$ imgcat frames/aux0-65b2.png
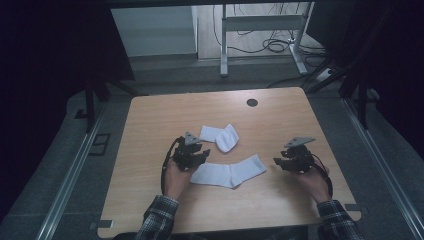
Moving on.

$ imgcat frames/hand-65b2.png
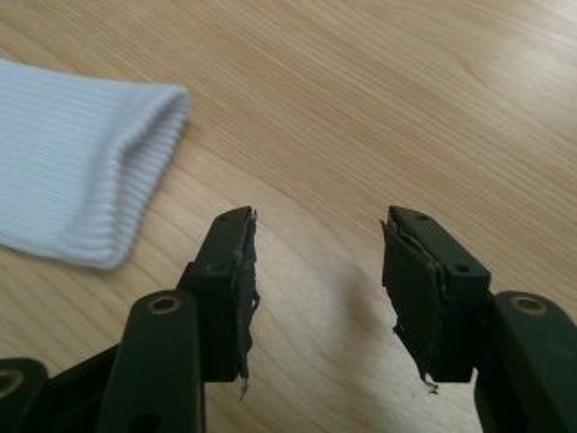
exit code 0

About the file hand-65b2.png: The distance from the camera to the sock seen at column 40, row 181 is 13.4 centimetres.
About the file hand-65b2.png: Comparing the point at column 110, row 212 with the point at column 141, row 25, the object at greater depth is the point at column 141, row 25.
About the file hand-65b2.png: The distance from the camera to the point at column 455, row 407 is 11.6 centimetres.
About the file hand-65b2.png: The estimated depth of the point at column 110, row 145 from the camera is 12.4 centimetres.
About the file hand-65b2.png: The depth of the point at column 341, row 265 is 13.2 centimetres.
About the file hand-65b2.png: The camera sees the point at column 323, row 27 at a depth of 17.6 centimetres.
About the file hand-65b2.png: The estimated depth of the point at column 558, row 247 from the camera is 13.7 centimetres.
